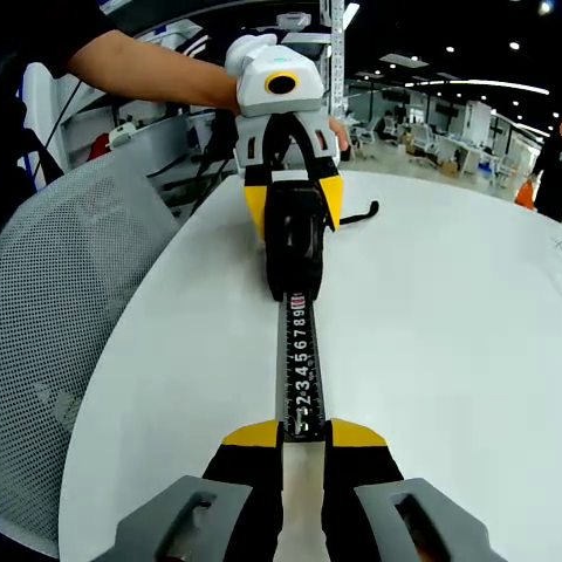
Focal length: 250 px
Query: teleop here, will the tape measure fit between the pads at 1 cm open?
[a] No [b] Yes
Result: [a] No
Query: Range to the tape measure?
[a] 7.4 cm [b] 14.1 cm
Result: [b] 14.1 cm
